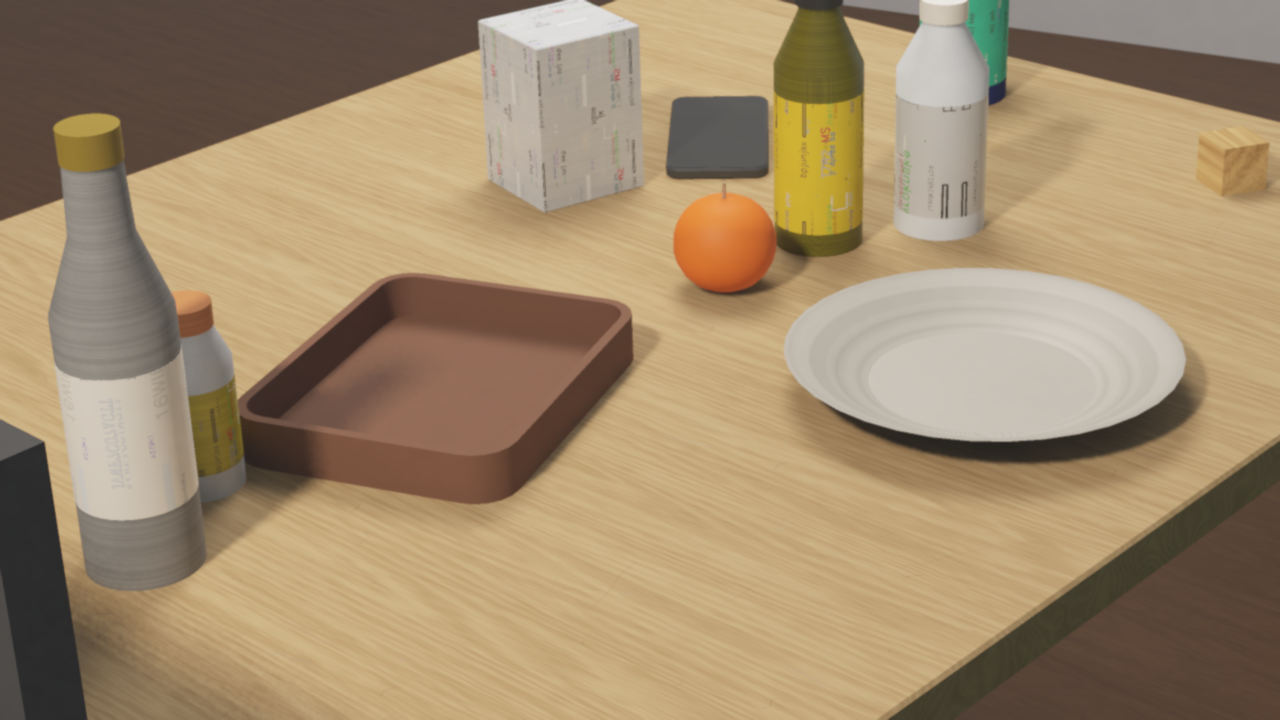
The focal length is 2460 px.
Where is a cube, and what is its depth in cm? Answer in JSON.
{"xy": [1232, 161], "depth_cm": 160.1}
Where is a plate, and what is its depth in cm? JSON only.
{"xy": [985, 354], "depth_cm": 139.9}
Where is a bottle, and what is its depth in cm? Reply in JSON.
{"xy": [941, 127], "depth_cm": 152.5}
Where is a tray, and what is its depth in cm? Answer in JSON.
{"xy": [438, 387], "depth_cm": 138.5}
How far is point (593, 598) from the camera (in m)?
1.183
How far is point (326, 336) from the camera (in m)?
1.396
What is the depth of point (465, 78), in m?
1.864
